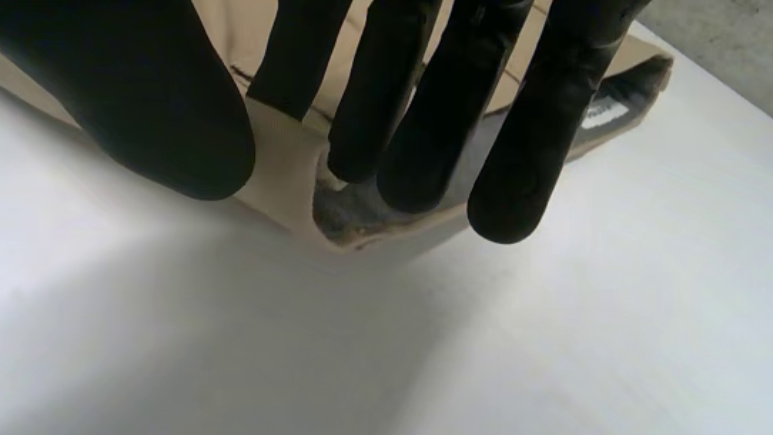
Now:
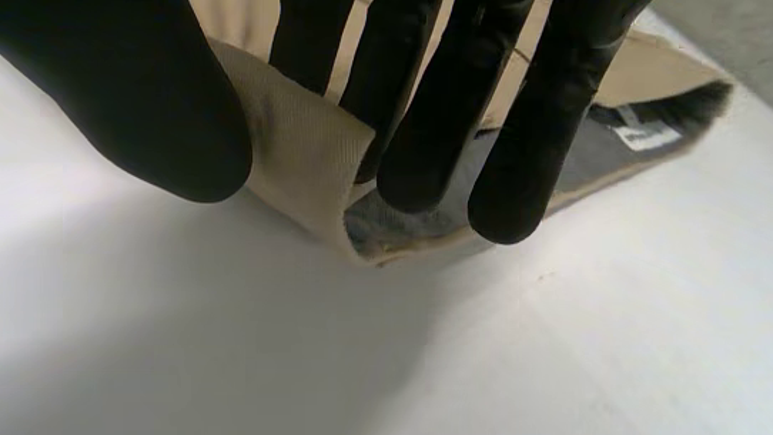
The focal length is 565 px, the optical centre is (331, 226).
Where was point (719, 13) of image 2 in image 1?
out of view
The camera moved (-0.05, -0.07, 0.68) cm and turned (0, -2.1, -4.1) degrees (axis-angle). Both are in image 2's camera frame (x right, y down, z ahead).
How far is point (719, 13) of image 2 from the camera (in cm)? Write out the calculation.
Match in image 1: out of view, so can't triangulate
Depth ≈ 57.1 cm
